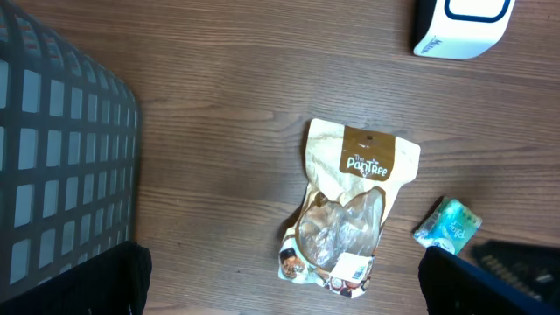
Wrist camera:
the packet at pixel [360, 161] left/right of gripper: right
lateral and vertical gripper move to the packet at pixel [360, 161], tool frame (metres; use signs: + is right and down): (0.098, 0.087)
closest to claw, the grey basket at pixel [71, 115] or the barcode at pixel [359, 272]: grey basket
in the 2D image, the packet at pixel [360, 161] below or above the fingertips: above
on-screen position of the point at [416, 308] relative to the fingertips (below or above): below
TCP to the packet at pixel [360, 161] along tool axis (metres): 0.245
